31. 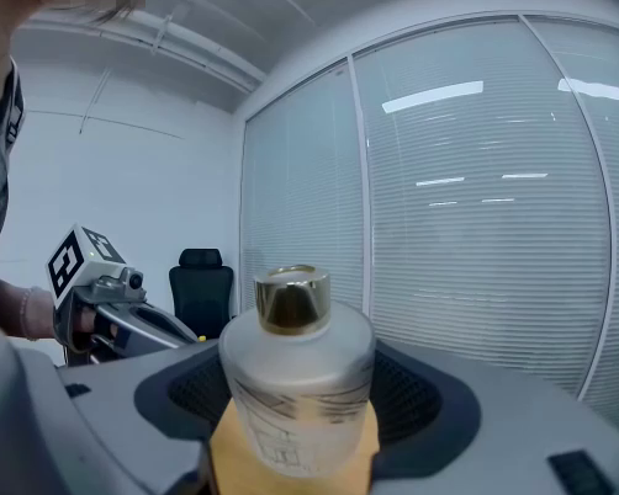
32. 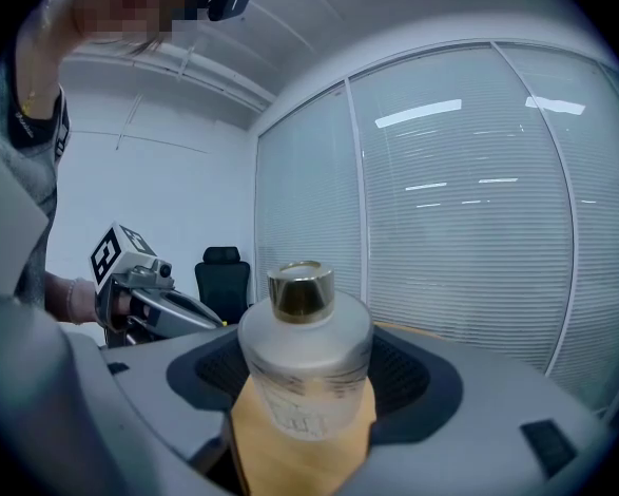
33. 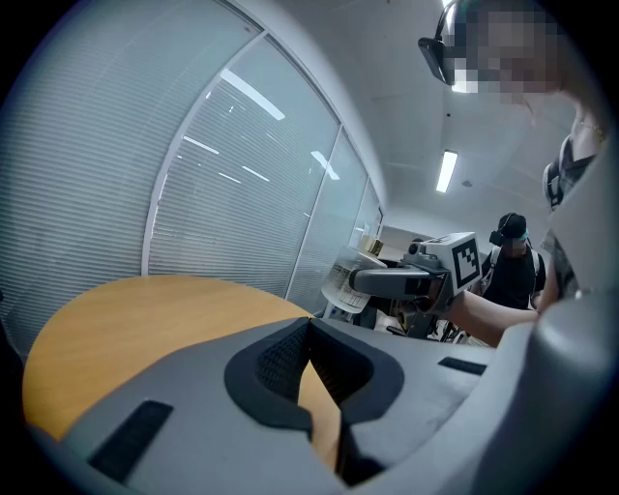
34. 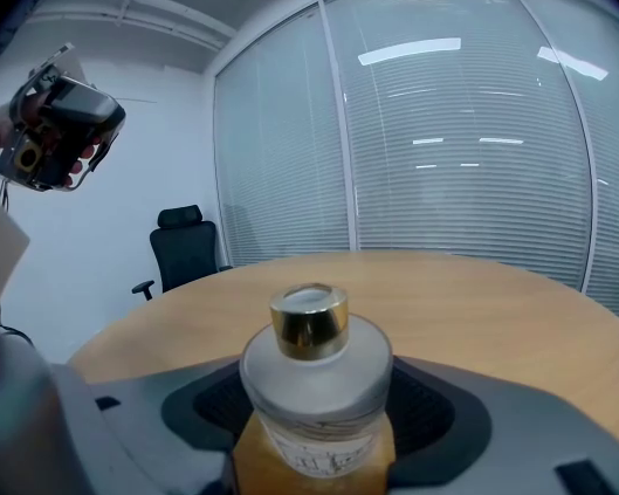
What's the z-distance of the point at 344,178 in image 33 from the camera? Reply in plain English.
Roughly 63.0 in from the viewpoint.
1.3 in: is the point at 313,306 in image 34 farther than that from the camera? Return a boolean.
true
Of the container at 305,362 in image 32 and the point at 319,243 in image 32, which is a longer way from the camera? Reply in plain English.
The point at 319,243 in image 32 is further away.
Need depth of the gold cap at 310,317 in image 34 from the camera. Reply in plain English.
That's 2.3 in.
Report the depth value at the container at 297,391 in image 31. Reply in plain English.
Maybe 2.2 in.
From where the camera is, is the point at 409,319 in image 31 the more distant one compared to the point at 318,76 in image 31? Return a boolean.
false
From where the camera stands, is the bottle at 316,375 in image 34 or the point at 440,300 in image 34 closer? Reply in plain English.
The bottle at 316,375 in image 34, I think.
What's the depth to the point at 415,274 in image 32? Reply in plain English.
The point at 415,274 in image 32 sits about 27.0 in away.
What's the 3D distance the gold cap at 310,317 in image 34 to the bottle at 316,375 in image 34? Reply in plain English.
Looks like 1.0 in.
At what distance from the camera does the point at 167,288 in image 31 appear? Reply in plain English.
It's about 48.9 in away.
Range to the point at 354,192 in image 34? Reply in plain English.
It's roughly 31.0 in from the lens.
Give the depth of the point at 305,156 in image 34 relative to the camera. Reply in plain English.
I'd estimate 35.1 in.
